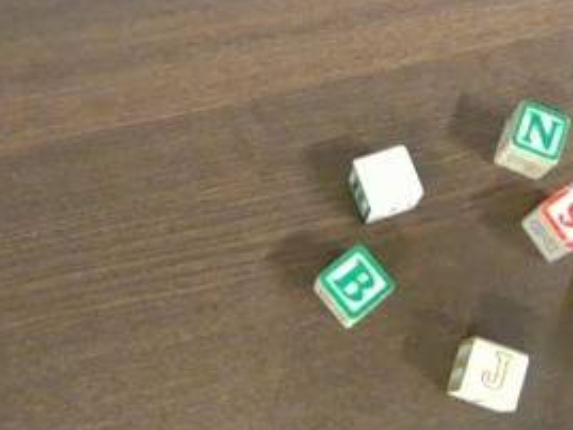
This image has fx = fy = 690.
| more remote of the surface at (512, 365) and the surface at (525, 203) | the surface at (525, 203) |
| measured depth of the surface at (510, 328) | 38.3 cm |
| sensor-to-surface at (273, 73) distance | 42.8 cm |
| the surface at (516, 279) camera distance | 39.1 cm |
| the surface at (429, 162) to the surface at (525, 203) dist | 6.3 cm |
| the surface at (446, 75) z-depth | 43.0 cm |
| distance the surface at (510, 328) to the surface at (273, 73) | 20.8 cm |
| the surface at (429, 162) depth | 41.2 cm |
